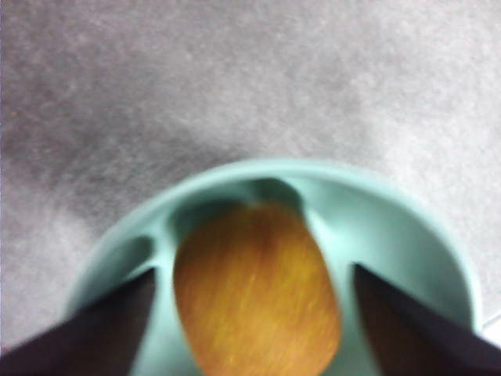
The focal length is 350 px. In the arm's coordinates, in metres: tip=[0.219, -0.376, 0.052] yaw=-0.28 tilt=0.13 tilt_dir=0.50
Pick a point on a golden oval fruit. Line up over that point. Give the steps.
Golden oval fruit: at (257, 291)
Spot straight below the gripper: (259, 273)
Offset right in the picture ~ -0.003 m
Offset up in the picture ~ 0.006 m (measured in the arm's xy plane; from this camera angle, the point appears below the landing spot)
Picture right, in the arm's axes = (cos(yaw), sin(yaw)) = (cos(-0.28), sin(-0.28)) = (0.961, -0.276)
Picture up, in the arm's axes = (-sin(yaw), cos(yaw)) = (0.276, 0.961)
Move = offset right * picture right + offset up * picture up = -0.003 * (0.961, -0.276) + 0.006 * (0.276, 0.961) = (-0.001, 0.007) m
Target = tip + move = (0.219, -0.376) + (-0.001, 0.007) = (0.218, -0.369) m
Distance to move = sqrt((-0.001)**2 + 0.007**2) = 0.007 m
Lined up before the move (within 0.02 m)? 0.007 < 0.02, so yes
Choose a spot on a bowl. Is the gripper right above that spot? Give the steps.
Bowl: at (313, 168)
Spot straight below the gripper: (259, 273)
Offset right in the picture ~ 0.024 m
Offset up in the picture ~ 0.031 m
Picture right, in the arm's axes = (cos(yaw), sin(yaw)) = (cos(-0.28), sin(-0.28)) = (0.961, -0.276)
Picture up, in the arm's axes = (-sin(yaw), cos(yaw)) = (0.276, 0.961)
Move = offset right * picture right + offset up * picture up = 0.024 * (0.961, -0.276) + 0.031 * (0.276, 0.961) = (0.032, 0.023) m
Target = tip + move = (0.219, -0.376) + (0.032, 0.023) = (0.251, -0.353) m
Distance to move = sqrt(0.032**2 + 0.023**2) = 0.039 m
Lined up (within 0.02 m)? 0.039 >= 0.02, so no
